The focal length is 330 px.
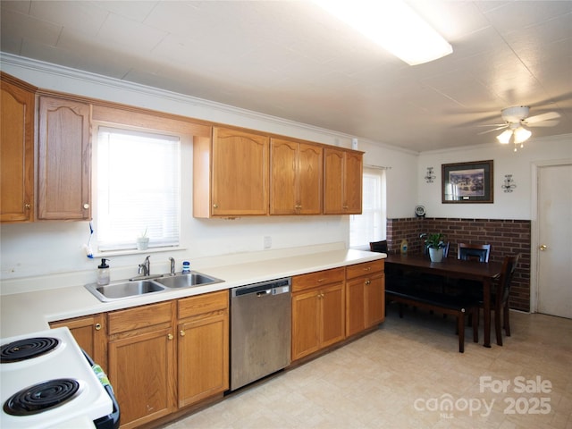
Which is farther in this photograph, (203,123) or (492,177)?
(492,177)

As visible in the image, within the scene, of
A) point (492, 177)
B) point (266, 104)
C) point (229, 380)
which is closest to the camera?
point (229, 380)

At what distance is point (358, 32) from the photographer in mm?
1786

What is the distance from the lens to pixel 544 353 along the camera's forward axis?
10.6 ft

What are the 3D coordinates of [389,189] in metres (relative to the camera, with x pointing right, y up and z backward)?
(1.57, 0.37, -4.99)

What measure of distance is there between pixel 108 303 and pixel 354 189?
113 inches

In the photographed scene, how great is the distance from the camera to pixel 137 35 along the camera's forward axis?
1.83 meters

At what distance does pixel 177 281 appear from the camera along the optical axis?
2.61 m

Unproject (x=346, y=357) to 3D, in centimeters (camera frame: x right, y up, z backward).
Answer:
(58, -138, -315)

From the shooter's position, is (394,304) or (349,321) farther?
(394,304)

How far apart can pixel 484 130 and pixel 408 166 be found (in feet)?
4.92

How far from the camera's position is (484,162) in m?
4.85

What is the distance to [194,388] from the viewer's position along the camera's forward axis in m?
2.24

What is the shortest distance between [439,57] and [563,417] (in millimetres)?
2553

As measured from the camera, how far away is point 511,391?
2.60 meters

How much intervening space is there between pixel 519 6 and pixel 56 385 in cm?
247

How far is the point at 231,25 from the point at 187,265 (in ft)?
5.85

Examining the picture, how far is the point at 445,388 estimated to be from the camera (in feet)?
8.65

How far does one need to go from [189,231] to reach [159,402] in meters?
1.29

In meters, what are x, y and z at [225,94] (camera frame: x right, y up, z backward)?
(-0.51, 1.01, -2.77)

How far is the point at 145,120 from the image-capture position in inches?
91.9

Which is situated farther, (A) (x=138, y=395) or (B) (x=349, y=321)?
(B) (x=349, y=321)

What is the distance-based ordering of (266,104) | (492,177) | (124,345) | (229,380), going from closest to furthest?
(124,345), (229,380), (266,104), (492,177)
